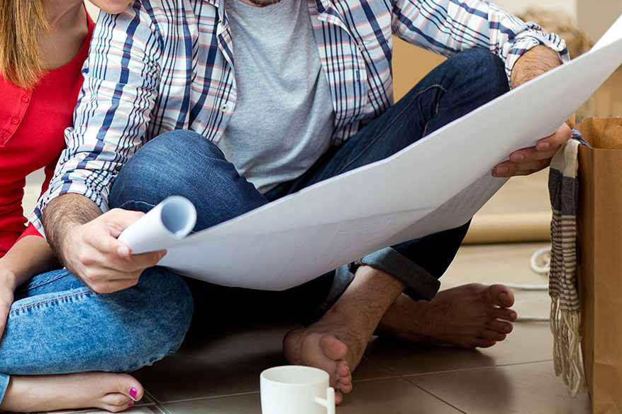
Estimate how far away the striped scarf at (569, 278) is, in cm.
102.5
